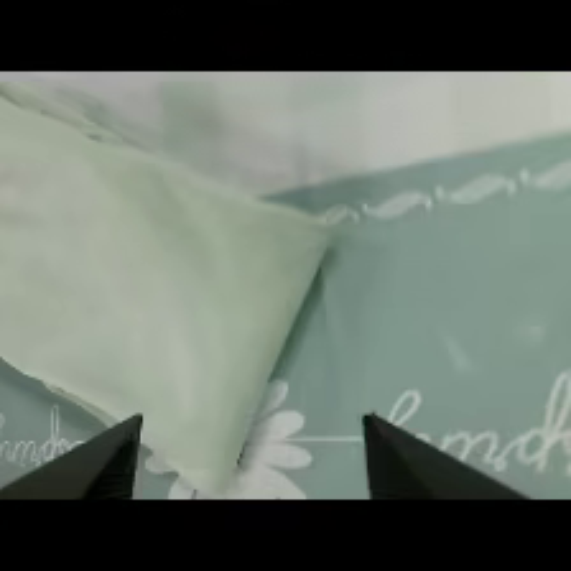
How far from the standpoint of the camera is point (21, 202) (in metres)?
0.40

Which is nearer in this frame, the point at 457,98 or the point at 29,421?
the point at 457,98

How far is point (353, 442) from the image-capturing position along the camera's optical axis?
0.31 m

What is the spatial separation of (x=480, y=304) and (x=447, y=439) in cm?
6.5

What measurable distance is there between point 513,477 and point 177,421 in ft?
0.61

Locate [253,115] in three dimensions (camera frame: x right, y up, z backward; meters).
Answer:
(0.003, 0.112, -0.325)

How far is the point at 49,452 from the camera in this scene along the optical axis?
424mm

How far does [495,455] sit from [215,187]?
0.20 meters

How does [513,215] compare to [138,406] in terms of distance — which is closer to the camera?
[513,215]

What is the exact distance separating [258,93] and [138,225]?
104mm

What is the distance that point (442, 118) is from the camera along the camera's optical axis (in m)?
0.28

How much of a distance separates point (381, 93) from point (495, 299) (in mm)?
117

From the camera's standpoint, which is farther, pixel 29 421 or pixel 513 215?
pixel 29 421

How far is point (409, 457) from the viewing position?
0.16 m

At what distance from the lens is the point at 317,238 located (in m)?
0.31

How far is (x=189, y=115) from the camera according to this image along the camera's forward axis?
343 mm

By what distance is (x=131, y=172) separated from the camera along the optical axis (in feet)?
1.16

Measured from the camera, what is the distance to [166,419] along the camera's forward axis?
35.7cm

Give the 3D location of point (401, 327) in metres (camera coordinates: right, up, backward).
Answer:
(0.076, -0.005, -0.290)

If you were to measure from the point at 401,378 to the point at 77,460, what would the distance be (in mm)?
182

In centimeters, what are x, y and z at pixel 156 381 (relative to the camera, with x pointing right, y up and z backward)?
(-5.6, -3.9, -35.8)
